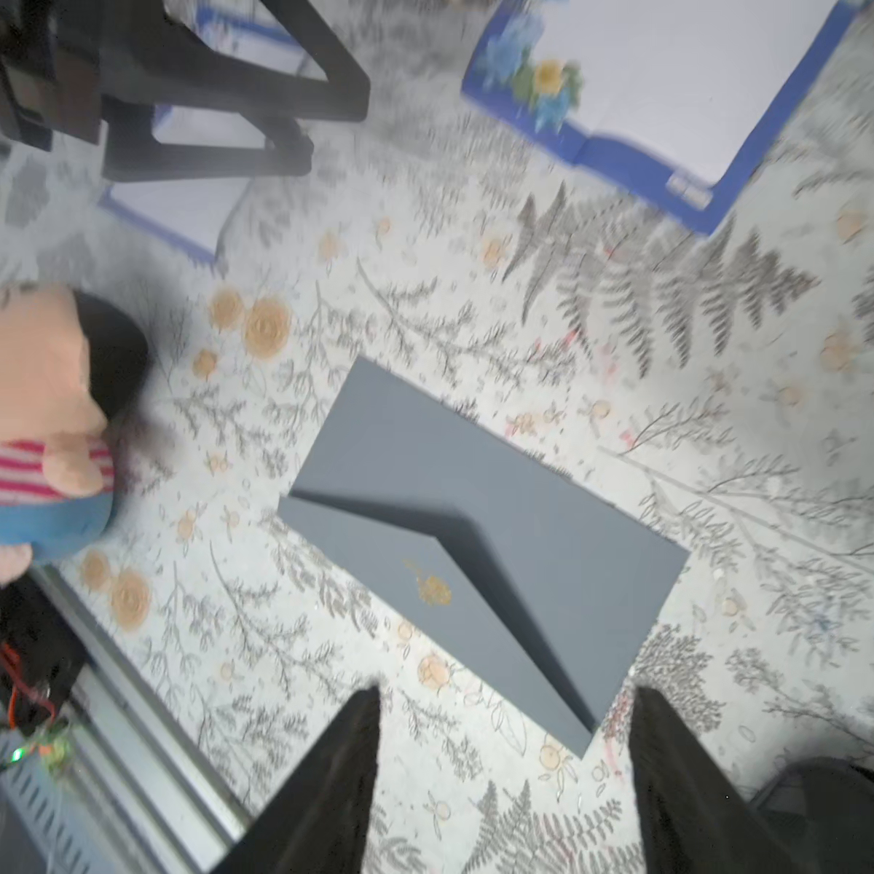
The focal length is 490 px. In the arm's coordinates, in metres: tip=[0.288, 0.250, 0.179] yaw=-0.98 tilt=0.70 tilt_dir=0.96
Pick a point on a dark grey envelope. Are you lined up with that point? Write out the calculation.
Dark grey envelope: at (416, 499)
Where the gripper would land if it went straight down: (599, 603)
Gap right in the image ≈ -0.103 m
Gap up in the image ≈ 0.050 m
Image right, in the arm's axes = (cos(yaw), sin(yaw)) = (cos(-0.98), sin(-0.98)) = (0.557, -0.830)
Image up, in the arm's axes = (-sin(yaw), cos(yaw)) = (0.830, 0.557)
Move = gap right · image right + gap up · image up = -0.103 · (0.557, -0.830) + 0.050 · (0.830, 0.557) = (-0.016, 0.113) m
Goal = tip + move = (0.288, 0.250) + (-0.016, 0.113) = (0.272, 0.363) m
Distance to move = √((-0.016)² + 0.113²) = 0.114 m
Lined up (within 0.02 m)? 0.114 ≥ 0.02, so no
